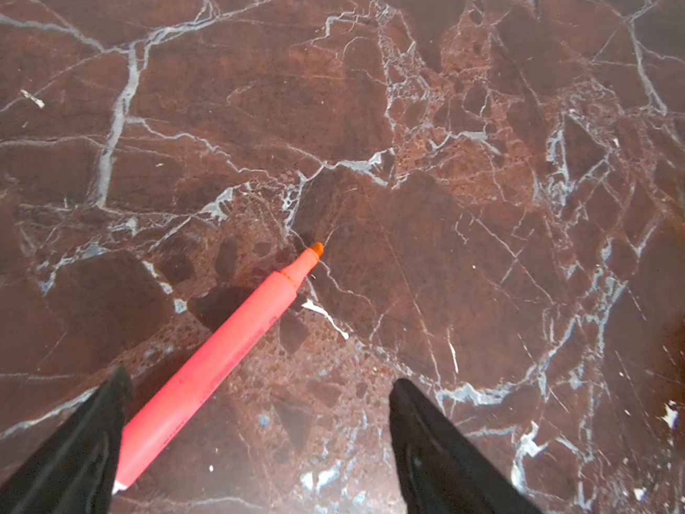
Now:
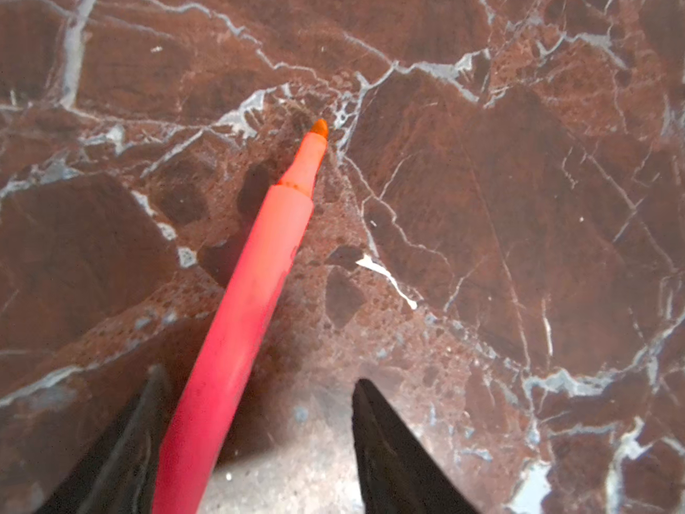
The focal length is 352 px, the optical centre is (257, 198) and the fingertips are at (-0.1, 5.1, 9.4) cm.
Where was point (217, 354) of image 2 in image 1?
[195, 369]
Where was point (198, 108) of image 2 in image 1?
[187, 202]
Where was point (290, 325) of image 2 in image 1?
[254, 353]
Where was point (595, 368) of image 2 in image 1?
[494, 382]
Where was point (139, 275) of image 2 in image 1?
[147, 319]
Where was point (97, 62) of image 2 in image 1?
[120, 176]
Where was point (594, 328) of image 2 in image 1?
[491, 350]
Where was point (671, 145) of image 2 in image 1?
[541, 208]
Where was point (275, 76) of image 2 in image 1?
[240, 177]
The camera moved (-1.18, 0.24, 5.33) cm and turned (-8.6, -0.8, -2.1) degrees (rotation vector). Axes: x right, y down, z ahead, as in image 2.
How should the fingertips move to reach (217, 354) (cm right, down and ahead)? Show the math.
Match in image 1: (195, 369)
Lens distortion: small, but non-square pixels can throw off triangulation
Depth ≈ 9.3 cm
Right of the camera ≈ -1.1 cm
Down from the camera ≈ 3.9 cm
From the fingertips = (right, down, depth) - fingertips = (-1.1, 3.9, 9.3) - (-0.1, 5.1, 9.4) = (-1.0, -1.2, -0.1) cm
Would the fingertips close on that exact spot? maybe
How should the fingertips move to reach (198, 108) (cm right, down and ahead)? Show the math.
Match in image 1: (187, 202)
Lens distortion: small, but non-square pixels can throw off triangulation
Depth ≈ 11.4 cm
Right of the camera ≈ -1.9 cm
Down from the camera ≈ -2.7 cm
From the fingertips = (right, down, depth) - fingertips = (-1.9, -2.7, 11.4) - (-0.1, 5.1, 9.4) = (-1.8, -7.8, 2.0) cm
Would the fingertips close on that exact spot? no
